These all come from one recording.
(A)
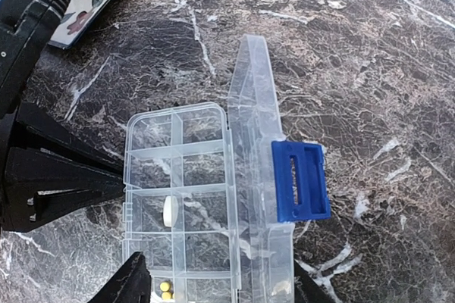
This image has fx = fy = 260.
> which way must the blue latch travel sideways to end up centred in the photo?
Left.
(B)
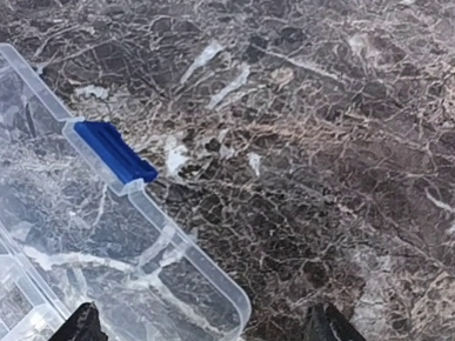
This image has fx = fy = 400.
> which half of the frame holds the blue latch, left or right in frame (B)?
Left.
